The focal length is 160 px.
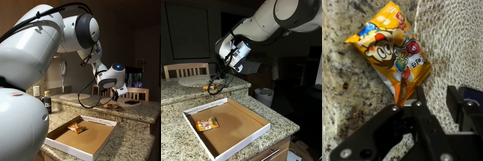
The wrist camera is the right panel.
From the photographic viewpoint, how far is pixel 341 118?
0.600 feet

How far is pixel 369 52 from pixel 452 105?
0.347 feet

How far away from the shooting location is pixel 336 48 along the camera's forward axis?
17.5cm

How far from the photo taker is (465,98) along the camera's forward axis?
38.4 centimetres

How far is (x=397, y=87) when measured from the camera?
21.9 centimetres

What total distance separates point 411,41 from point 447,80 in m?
0.144

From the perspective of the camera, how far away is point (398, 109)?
0.386ft

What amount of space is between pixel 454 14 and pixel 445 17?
3.5cm

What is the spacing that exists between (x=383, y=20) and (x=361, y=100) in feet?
0.331

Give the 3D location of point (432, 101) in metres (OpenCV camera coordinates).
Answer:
(0.055, 0.038, 0.298)

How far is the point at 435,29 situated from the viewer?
299 millimetres

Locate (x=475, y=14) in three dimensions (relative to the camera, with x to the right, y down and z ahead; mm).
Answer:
(182, -166, 407)

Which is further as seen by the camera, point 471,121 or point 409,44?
point 409,44

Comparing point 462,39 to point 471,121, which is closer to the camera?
point 471,121

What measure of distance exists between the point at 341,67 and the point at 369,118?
0.072 m

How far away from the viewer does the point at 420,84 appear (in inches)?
10.80

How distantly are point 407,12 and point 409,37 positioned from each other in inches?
1.99

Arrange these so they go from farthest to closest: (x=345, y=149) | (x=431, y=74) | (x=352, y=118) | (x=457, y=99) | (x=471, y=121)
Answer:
1. (x=431, y=74)
2. (x=352, y=118)
3. (x=457, y=99)
4. (x=471, y=121)
5. (x=345, y=149)

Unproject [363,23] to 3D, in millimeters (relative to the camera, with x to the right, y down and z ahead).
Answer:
(-46, -67, 195)

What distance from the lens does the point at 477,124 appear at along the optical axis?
94 millimetres

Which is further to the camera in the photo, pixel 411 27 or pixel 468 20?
pixel 468 20

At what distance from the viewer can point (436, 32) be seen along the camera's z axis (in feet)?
0.986

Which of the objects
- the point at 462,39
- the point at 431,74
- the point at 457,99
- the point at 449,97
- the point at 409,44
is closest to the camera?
the point at 457,99
